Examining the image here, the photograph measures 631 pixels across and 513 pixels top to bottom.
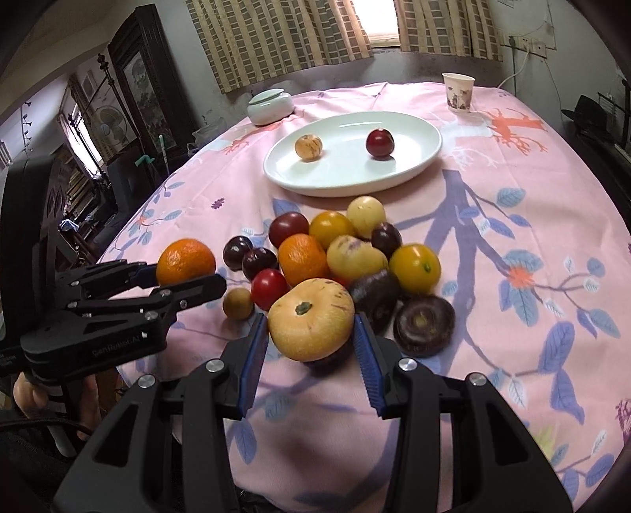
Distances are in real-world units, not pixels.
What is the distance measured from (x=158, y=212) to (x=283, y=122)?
1.218ft

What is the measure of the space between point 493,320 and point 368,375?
11.9 centimetres

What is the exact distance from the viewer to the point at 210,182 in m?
0.43

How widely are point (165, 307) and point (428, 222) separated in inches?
8.91

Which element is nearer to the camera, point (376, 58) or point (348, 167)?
point (348, 167)

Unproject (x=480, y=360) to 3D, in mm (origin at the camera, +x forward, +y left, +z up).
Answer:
(120, -110, -67)

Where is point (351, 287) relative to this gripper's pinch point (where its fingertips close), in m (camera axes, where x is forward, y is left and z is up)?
(0.017, -0.023, 0.018)

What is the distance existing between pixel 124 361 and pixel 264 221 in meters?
0.22

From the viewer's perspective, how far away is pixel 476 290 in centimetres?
15.3

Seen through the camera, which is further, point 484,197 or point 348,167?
point 348,167

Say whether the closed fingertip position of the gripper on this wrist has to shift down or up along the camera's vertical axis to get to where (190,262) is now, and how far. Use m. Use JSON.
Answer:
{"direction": "up", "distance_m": 0.033}

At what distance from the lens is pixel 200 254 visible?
0.499 feet

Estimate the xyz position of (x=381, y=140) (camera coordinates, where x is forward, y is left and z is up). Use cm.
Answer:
(28.0, -9.0, 15.3)

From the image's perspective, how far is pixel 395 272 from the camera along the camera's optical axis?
15.6 cm

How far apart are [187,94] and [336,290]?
1936mm

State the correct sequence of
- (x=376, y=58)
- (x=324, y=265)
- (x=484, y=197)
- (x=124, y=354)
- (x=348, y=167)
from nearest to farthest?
(x=124, y=354), (x=324, y=265), (x=484, y=197), (x=348, y=167), (x=376, y=58)

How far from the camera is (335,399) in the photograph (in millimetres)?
134

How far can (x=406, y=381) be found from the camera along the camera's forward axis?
0.07m

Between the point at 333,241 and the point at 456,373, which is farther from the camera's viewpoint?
the point at 333,241

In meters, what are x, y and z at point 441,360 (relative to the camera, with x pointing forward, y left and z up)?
(0.132, -0.084, -0.067)

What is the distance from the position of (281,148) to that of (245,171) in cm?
8.4

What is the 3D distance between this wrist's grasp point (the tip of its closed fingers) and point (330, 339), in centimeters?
2.5

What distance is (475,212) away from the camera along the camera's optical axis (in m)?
0.20

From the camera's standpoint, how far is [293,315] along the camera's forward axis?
0.372 feet

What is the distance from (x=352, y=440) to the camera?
3.88 inches

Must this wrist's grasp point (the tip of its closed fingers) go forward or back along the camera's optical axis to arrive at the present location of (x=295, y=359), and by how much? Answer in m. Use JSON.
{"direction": "back", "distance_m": 0.019}

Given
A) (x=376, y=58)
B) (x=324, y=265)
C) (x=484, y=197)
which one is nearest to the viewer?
(x=324, y=265)
